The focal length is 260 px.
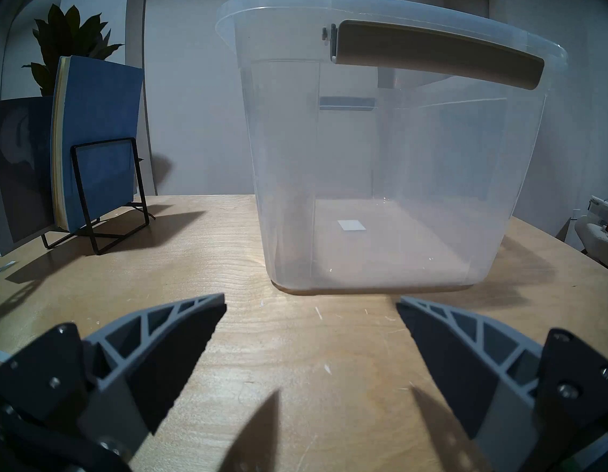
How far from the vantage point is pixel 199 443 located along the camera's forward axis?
0.396 feet

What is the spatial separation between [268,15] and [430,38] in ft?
0.306

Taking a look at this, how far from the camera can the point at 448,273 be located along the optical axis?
0.237 metres

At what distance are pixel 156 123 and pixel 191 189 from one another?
0.431 meters

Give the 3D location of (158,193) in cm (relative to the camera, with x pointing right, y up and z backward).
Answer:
(-91.2, 25.6, -157.2)

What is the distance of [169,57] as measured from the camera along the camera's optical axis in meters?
1.287

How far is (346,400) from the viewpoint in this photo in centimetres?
14.6

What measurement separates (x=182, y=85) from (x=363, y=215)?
1.593 m

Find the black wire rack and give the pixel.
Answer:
[110,197]

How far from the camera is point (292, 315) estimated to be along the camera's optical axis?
21.8 centimetres

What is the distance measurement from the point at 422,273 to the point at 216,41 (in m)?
1.623

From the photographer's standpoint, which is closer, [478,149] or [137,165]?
[478,149]

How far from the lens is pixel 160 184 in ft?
5.090

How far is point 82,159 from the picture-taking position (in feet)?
0.971

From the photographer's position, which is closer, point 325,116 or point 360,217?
point 325,116

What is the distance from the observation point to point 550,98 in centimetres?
129.3

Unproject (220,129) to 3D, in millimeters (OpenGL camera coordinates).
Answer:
(-488, 611, -1453)

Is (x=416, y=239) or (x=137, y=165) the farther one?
(x=137, y=165)
